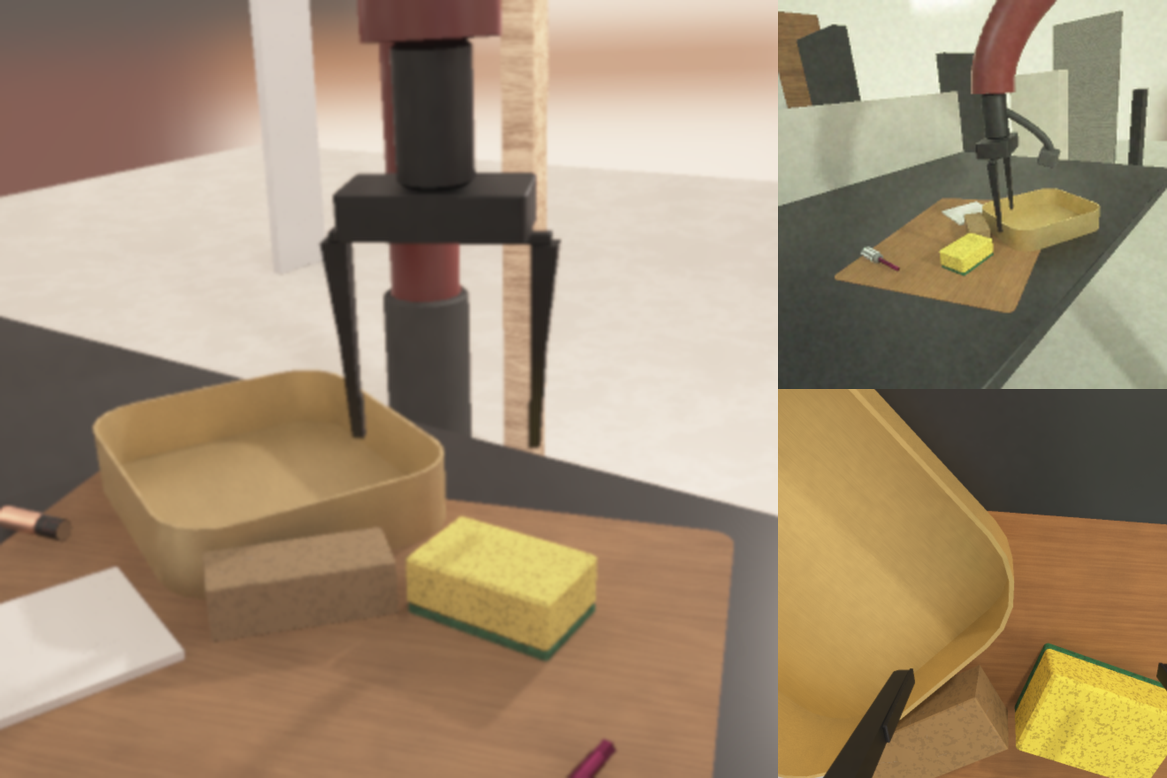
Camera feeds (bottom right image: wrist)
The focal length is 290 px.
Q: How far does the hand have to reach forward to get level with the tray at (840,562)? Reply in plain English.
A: The fingertips would draw level with the tray at (840,562) after a forward move of 6.7 centimeters.
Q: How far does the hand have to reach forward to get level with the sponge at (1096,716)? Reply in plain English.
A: The fingertips would draw level with the sponge at (1096,716) after a forward move of 3.1 centimeters.
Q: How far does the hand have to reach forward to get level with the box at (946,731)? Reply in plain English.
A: The fingertips would draw level with the box at (946,731) after a forward move of 3.4 centimeters.
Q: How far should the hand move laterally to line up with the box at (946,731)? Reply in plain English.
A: Taken left-right from the claw, the box at (946,731) is located 4.7 centimeters left.
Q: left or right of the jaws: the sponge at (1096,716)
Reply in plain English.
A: The lateral correction needed for the sponge at (1096,716) is to the right.
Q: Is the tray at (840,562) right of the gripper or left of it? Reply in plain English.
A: The side of the gripper that the tray at (840,562) is on is the left.
